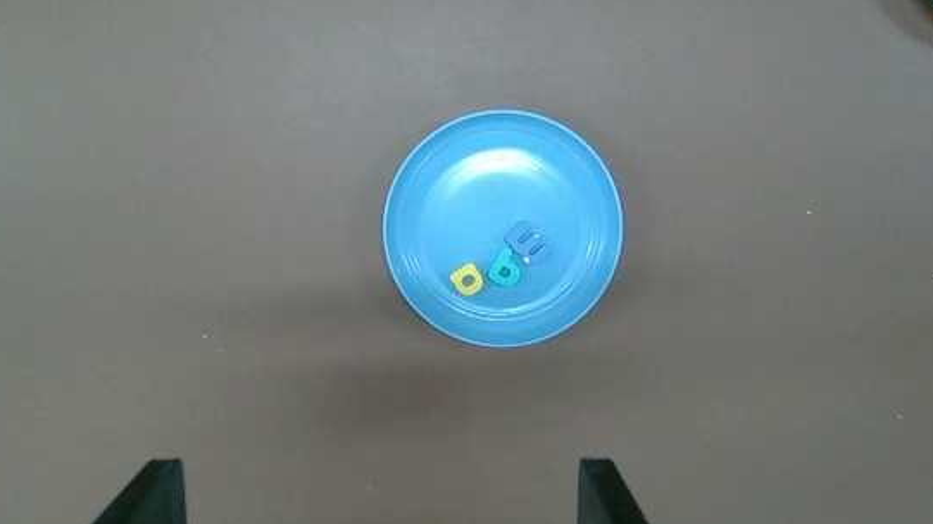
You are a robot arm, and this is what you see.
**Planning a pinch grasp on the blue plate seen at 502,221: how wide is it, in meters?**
Approximately 0.197 m.

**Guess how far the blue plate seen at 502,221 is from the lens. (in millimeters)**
Approximately 572 mm.

